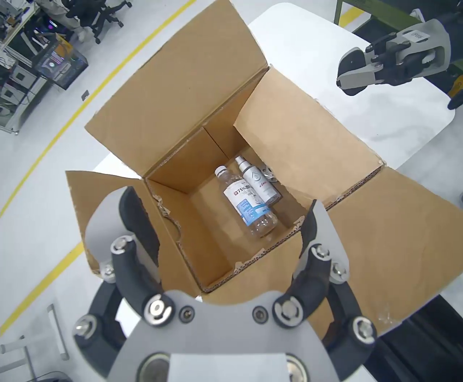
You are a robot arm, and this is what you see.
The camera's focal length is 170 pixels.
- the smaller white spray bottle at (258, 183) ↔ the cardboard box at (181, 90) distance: 9.0 inches
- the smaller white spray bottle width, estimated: 1.5 inches
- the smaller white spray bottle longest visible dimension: 5.5 inches
